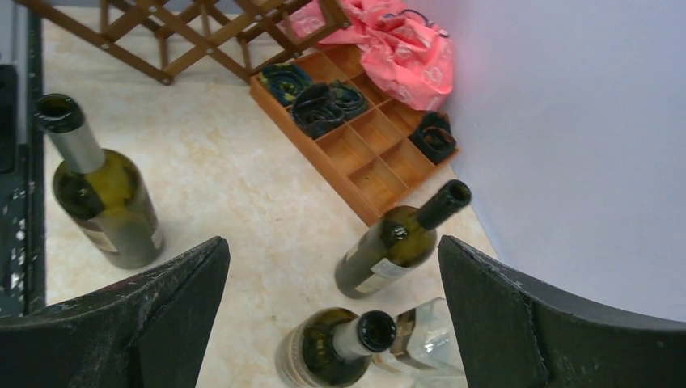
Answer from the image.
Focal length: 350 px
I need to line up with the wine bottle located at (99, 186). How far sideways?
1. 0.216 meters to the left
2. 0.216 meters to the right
1
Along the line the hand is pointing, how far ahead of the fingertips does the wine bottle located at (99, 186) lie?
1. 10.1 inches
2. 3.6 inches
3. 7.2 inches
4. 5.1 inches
4
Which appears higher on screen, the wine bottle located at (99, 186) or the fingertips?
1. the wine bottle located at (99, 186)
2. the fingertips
1
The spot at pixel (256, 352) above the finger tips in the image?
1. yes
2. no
2
